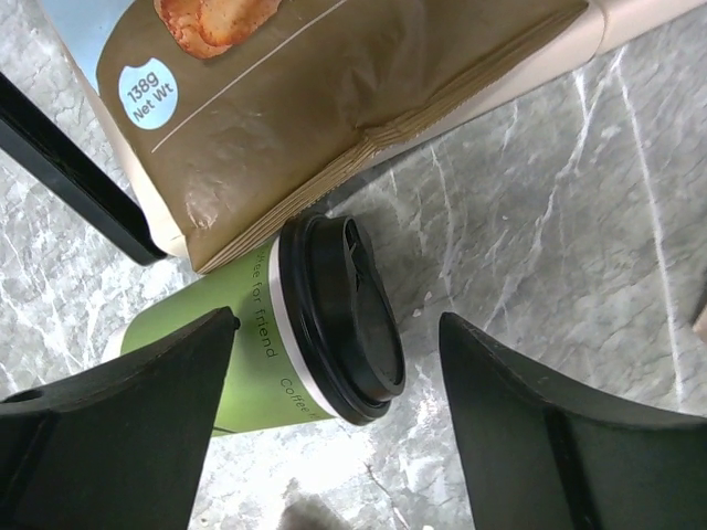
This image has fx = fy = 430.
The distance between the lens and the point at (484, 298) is 22.5cm.
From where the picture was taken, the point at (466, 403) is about 11.4cm away.
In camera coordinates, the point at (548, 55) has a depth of 19.0cm.
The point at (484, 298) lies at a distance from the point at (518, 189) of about 5.8cm.
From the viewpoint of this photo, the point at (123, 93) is 17.1cm away.
